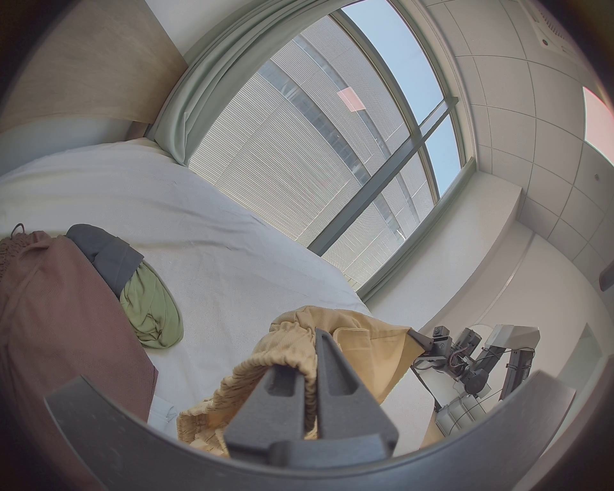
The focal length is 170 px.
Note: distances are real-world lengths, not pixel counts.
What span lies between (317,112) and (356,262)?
1546 millimetres

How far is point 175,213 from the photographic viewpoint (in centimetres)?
44.0

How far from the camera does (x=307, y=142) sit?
1.110m

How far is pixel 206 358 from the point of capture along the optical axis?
0.748 feet

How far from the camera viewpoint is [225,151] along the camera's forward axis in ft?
3.052

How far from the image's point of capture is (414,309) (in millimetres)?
1682

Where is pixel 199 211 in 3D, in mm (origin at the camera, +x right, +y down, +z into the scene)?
(-418, -132, 570)

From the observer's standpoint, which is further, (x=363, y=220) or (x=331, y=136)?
(x=363, y=220)

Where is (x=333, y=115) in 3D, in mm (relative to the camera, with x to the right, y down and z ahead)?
(203, -991, 1057)

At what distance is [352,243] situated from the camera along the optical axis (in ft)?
5.605

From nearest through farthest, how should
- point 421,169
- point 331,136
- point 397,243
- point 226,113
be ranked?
1. point 226,113
2. point 331,136
3. point 421,169
4. point 397,243

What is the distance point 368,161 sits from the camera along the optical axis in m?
1.386

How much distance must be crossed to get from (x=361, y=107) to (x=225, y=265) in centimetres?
151.6

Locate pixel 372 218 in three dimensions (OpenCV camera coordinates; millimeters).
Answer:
(678, -279, 1634)

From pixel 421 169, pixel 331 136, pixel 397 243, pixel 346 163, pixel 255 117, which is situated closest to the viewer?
pixel 255 117

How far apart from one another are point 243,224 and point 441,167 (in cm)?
245.2

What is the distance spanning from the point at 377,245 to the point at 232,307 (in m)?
1.828

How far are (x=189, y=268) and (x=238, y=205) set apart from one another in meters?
0.738

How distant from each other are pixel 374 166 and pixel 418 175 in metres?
0.663

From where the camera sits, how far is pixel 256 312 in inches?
16.36

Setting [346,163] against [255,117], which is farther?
[346,163]

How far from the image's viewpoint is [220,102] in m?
0.671

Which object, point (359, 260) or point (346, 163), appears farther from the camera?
point (359, 260)
